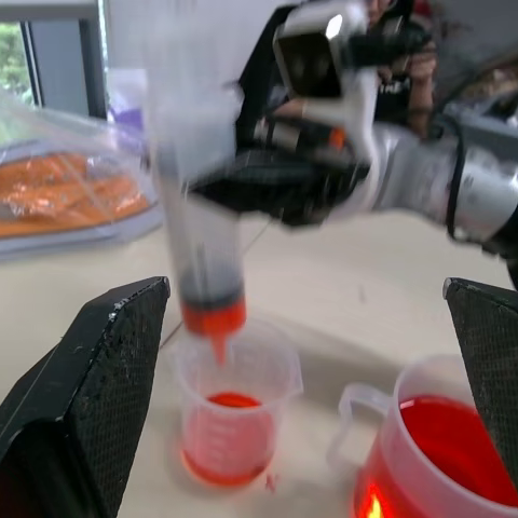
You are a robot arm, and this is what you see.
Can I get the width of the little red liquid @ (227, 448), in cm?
5.7 cm
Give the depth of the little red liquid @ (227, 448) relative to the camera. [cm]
25.7 cm
